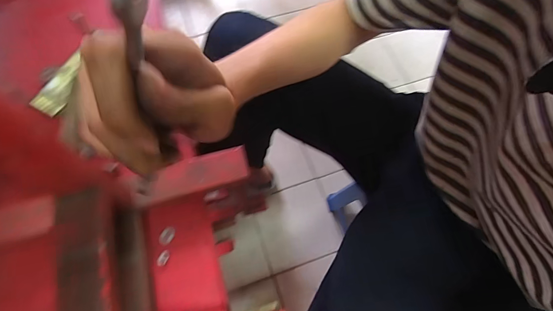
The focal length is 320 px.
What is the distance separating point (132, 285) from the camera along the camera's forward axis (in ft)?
1.058

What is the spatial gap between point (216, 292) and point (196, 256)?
4.5 centimetres

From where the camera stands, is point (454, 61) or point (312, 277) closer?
point (454, 61)

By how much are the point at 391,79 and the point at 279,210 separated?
1.900ft

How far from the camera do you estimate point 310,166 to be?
0.925 m

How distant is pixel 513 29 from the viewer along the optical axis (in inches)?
10.44

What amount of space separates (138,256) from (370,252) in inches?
11.16

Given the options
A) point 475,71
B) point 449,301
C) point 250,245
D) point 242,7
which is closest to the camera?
point 475,71

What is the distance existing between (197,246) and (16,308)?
7.45 inches

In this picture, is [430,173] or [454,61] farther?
[430,173]

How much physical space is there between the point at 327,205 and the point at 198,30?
764 millimetres

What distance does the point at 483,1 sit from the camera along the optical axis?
268 mm

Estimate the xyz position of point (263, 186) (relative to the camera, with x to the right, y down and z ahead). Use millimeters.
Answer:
(-35, 82, 863)

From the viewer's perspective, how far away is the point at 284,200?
89.5 centimetres

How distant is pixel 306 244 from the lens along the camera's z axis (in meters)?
0.844

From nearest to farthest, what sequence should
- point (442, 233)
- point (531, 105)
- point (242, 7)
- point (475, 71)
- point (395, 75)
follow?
point (531, 105) < point (475, 71) < point (442, 233) < point (395, 75) < point (242, 7)

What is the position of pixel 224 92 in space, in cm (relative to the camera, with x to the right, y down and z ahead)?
(-2.8, -3.4, 17.4)

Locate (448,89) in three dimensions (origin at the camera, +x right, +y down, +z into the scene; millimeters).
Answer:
(182, -70, 344)

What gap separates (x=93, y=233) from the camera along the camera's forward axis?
25.9cm

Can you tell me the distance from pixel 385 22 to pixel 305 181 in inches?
24.25

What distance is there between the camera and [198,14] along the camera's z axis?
3.851 feet

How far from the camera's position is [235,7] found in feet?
4.042

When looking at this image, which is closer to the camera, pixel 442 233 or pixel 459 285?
pixel 459 285
